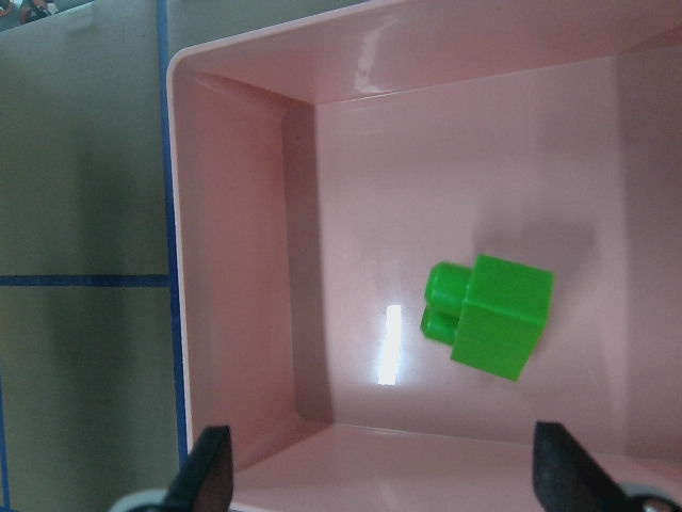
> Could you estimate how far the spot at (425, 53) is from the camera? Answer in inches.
Roughly 10.3 inches.
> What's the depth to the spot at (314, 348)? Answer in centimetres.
Roughly 35.1 centimetres.
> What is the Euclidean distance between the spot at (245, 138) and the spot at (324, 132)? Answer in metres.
Roughly 0.055 metres.
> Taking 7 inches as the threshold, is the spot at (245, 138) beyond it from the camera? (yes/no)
Yes.
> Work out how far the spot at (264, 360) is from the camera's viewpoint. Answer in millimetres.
Roughly 329 millimetres.
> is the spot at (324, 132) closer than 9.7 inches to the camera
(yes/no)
No.
